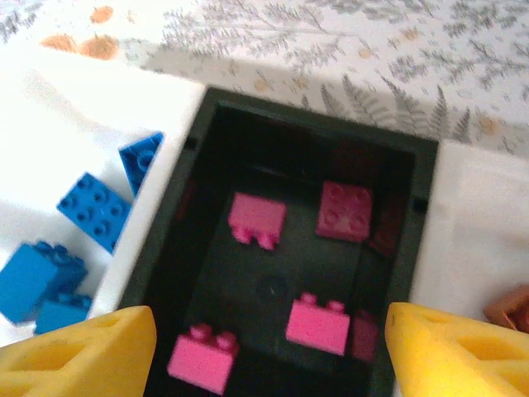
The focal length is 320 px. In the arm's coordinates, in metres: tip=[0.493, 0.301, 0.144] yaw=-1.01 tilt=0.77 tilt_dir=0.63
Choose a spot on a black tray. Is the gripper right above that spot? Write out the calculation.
Black tray: at (273, 273)
Spot straight below the gripper: (282, 315)
Offset right in the picture ~ -0.005 m
Offset up in the picture ~ 0.027 m
Picture right, in the arm's axes = (cos(yaw), sin(yaw)) = (cos(-1.01), sin(-1.01)) = (0.532, -0.847)
Picture up, in the arm's axes = (-sin(yaw), cos(yaw)) = (0.847, 0.532)
Move = offset right * picture right + offset up * picture up = -0.005 * (0.532, -0.847) + 0.027 * (0.847, 0.532) = (0.020, 0.019) m
New position = tip + move = (0.493, 0.301) + (0.020, 0.019) = (0.513, 0.320) m
Length of the move = sqrt(0.020**2 + 0.019**2) = 0.028 m
Lined up (within 0.02 m)? 0.028 >= 0.02, so no
